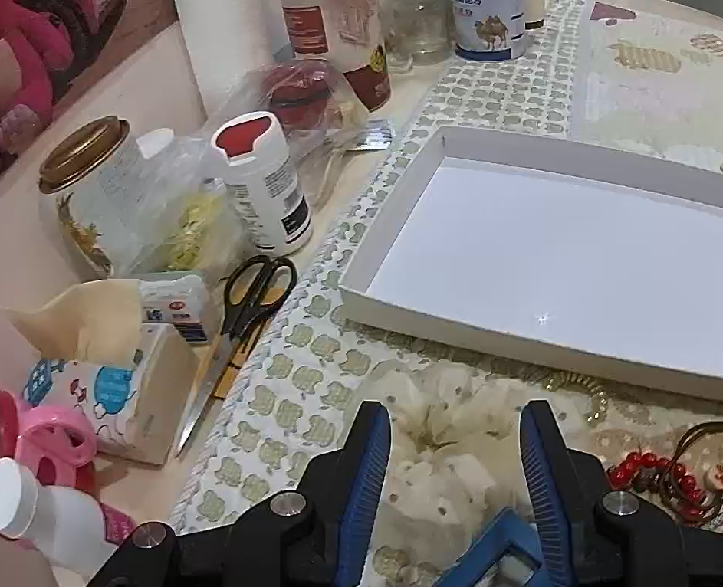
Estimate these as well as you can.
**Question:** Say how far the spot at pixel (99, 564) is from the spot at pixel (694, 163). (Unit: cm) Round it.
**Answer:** 57 cm

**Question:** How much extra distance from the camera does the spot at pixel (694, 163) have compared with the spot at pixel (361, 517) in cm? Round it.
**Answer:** 28 cm

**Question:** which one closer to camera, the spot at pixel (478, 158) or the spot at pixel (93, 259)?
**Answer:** the spot at pixel (93, 259)

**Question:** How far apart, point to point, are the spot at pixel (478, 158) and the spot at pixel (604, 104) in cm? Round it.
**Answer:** 19 cm

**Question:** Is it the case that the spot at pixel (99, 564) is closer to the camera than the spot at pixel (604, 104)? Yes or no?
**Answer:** yes

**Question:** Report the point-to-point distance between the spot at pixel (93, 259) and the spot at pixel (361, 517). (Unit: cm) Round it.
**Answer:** 33 cm

